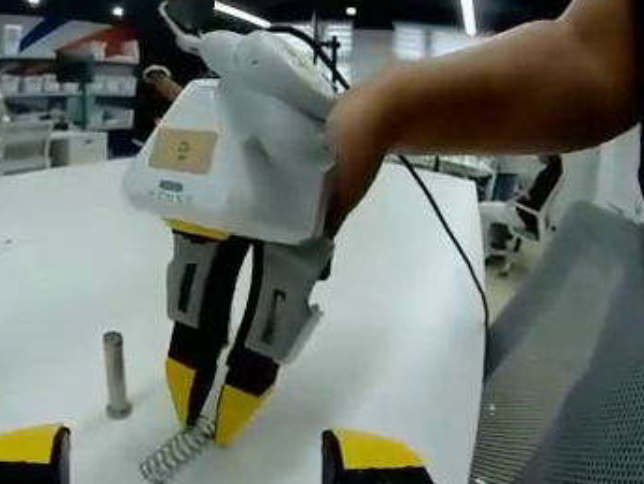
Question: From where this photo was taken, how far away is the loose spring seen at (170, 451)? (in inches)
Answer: 7.4 inches

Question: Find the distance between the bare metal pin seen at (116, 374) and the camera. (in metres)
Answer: 0.194 metres

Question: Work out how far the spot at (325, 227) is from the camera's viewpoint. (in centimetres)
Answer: 18.6 centimetres

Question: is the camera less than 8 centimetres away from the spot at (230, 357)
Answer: nope

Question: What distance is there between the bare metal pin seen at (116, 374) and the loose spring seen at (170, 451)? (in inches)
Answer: 2.2 inches

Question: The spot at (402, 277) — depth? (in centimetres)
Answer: 51.2 centimetres

